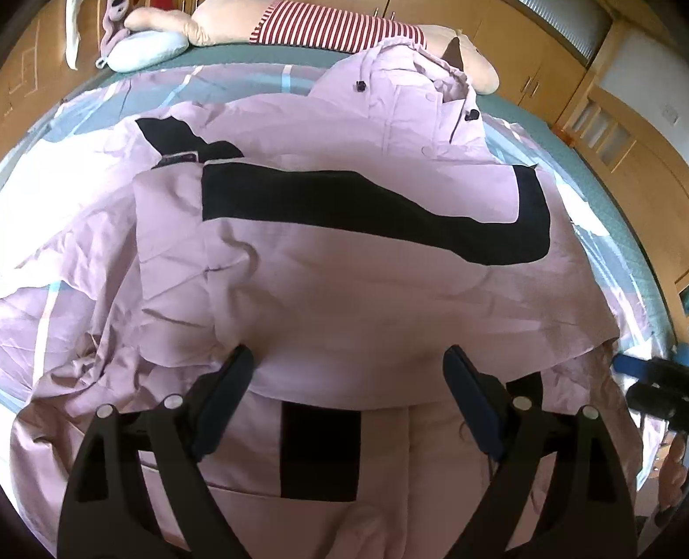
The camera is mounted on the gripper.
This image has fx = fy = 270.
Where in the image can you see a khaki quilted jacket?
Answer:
I can't find the khaki quilted jacket in this picture.
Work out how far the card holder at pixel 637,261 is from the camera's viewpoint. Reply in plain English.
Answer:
I don't see any card holder in this image.
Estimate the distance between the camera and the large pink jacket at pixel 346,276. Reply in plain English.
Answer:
The depth of the large pink jacket at pixel 346,276 is 141 mm.
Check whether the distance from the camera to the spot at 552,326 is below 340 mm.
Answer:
yes
